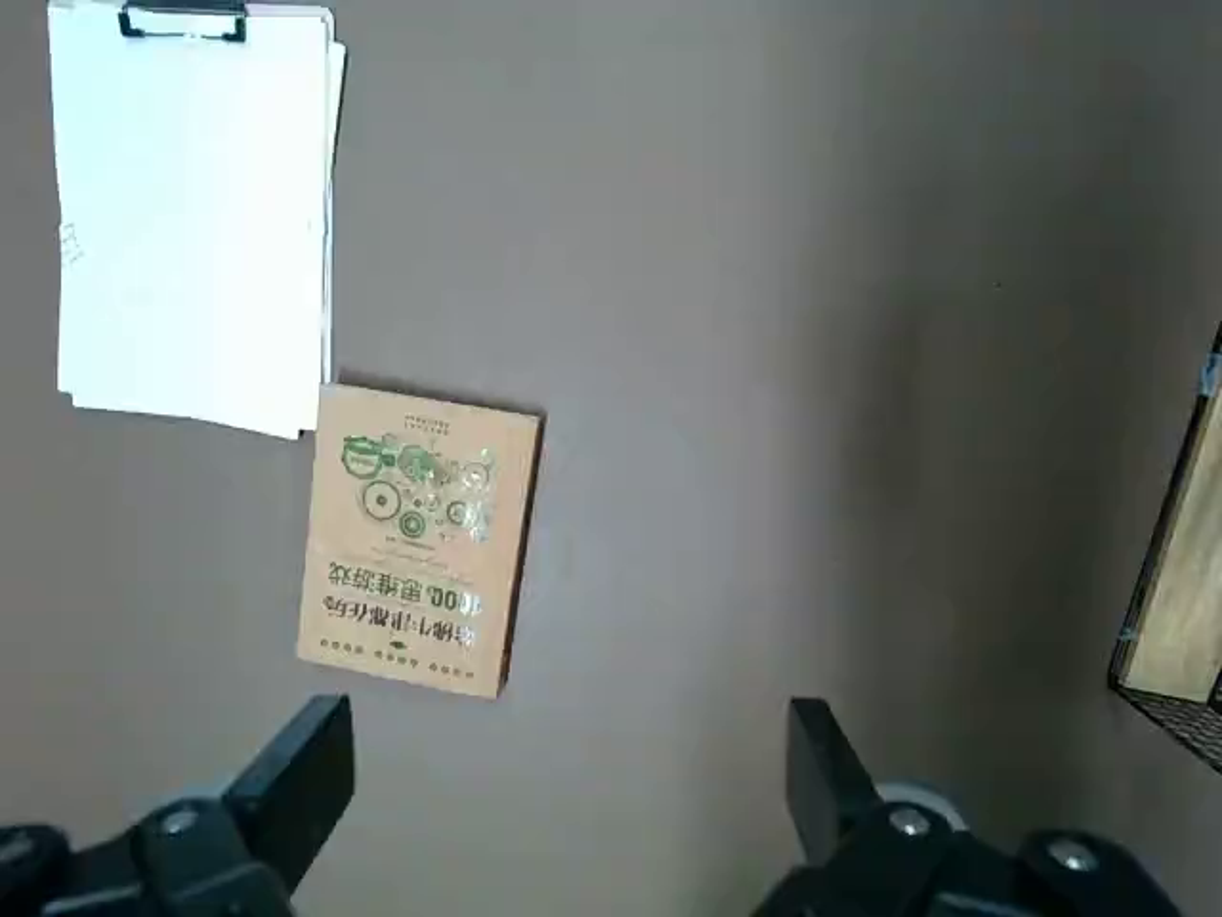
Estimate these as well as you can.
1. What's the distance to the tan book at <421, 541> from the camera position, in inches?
22.9 inches.
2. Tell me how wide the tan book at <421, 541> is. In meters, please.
0.174 meters.
